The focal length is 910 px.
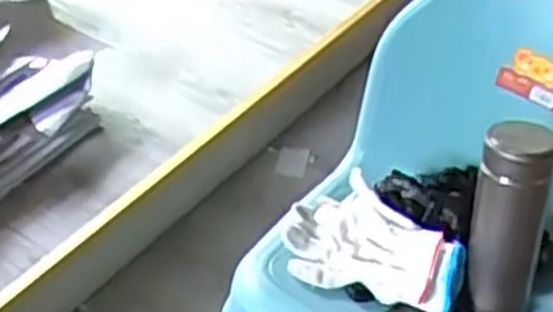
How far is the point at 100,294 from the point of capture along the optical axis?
1.19 m

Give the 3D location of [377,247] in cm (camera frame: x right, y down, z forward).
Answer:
(9.4, 8.6, 86.1)

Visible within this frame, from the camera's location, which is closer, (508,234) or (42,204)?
(508,234)

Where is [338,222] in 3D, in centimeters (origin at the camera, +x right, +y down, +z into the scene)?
(6.0, 6.5, 89.4)

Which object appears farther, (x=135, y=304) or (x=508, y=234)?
(x=135, y=304)

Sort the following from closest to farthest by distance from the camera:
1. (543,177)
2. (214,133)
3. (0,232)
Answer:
1. (543,177)
2. (0,232)
3. (214,133)

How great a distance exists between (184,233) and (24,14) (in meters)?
0.46

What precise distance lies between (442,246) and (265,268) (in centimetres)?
16.8

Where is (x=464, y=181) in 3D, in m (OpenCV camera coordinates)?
(0.185, 0.025, 0.910)

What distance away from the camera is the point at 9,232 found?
3.732ft

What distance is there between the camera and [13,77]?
1256mm

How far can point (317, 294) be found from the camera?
0.86 meters

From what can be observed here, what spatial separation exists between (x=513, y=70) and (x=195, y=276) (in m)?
0.51

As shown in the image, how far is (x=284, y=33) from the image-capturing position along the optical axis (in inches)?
55.94

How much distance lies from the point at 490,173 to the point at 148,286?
0.56 m

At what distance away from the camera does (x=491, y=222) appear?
0.82 meters

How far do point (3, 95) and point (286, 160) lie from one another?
42.8 centimetres

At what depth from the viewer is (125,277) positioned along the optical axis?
1190 mm

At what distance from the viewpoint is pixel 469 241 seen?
852 mm

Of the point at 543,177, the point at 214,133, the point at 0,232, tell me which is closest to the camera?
the point at 543,177

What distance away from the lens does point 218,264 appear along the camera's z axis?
3.966 feet

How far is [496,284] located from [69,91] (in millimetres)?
615

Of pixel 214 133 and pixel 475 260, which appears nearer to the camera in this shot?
pixel 475 260
